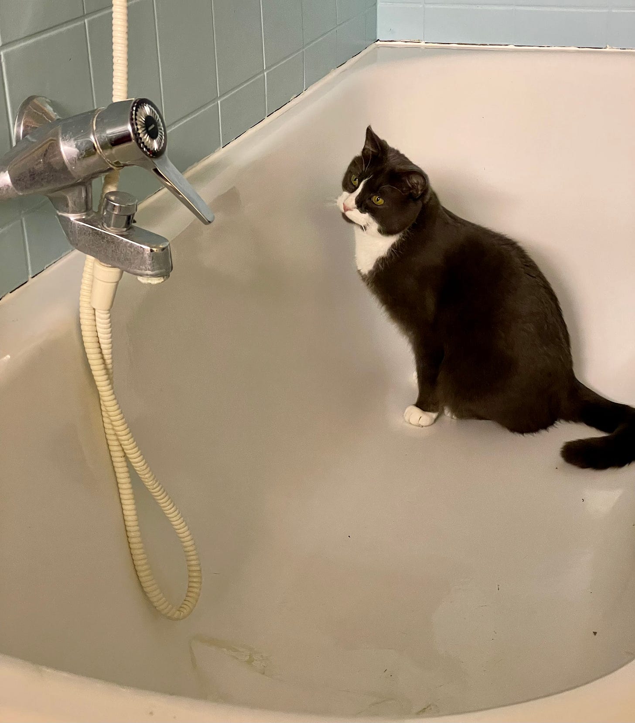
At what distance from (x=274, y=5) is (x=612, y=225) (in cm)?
75

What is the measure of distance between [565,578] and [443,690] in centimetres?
26

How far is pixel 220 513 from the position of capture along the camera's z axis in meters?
1.00

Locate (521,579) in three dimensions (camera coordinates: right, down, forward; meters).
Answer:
(0.28, 0.29, 1.02)

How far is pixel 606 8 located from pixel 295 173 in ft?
2.57

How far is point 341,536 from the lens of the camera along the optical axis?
109cm

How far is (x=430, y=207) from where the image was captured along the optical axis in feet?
3.96

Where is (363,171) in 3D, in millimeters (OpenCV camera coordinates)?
(74, -303, 1206)

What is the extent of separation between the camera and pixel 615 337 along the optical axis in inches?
56.5

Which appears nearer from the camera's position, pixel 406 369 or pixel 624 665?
pixel 624 665

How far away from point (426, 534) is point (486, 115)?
33.0 inches

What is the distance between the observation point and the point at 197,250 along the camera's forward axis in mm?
979

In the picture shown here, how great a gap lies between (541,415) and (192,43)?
2.58ft

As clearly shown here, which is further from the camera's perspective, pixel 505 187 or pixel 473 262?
pixel 505 187

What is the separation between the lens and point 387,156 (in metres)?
1.21

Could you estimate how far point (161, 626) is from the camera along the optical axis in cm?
84

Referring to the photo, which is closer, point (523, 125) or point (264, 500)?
point (264, 500)

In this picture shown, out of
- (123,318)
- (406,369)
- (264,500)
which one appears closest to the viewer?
(123,318)

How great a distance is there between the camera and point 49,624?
658mm

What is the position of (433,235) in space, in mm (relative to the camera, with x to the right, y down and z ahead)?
(185, -200, 1205)

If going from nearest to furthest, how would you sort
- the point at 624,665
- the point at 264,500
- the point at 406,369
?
the point at 624,665
the point at 264,500
the point at 406,369

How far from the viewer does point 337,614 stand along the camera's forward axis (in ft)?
3.17

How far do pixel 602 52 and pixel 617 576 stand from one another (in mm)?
1036
